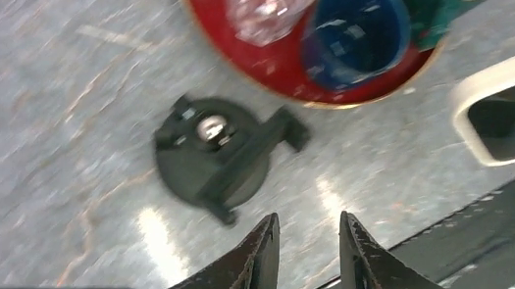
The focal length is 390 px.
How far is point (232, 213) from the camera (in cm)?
38.7
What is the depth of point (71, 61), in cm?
35.9
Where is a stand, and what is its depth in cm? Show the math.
Position in the image: (215, 150)
Edges: (176, 102), (263, 181)
Apparent size = sqrt((263 - 176)**2 + (181 - 102)**2) = 118 px
Physical size ~ 11.5 cm
Distance = focal length * physical size / apparent size = 390 * 11.5 / 118 = 38.0 cm
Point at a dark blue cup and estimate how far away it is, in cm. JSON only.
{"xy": [355, 27], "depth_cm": 40.3}
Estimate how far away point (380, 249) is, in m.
0.108
